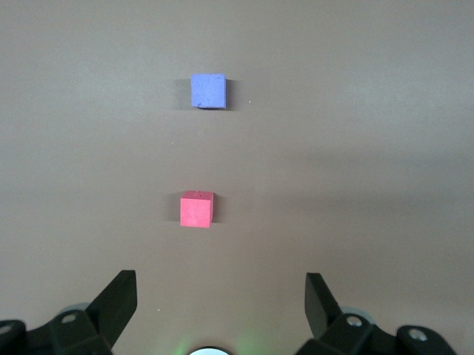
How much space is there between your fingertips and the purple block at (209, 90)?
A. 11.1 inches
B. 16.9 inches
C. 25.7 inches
B.
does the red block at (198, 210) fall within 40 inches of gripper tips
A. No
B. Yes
B.
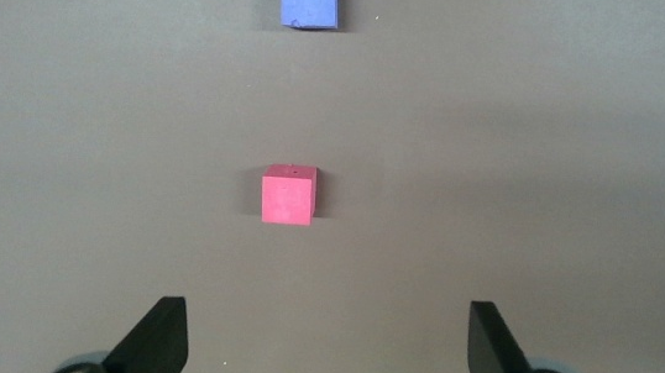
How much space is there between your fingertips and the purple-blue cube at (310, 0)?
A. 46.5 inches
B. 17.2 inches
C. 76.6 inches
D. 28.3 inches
B.
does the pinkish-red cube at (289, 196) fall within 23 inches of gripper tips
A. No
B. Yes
B.
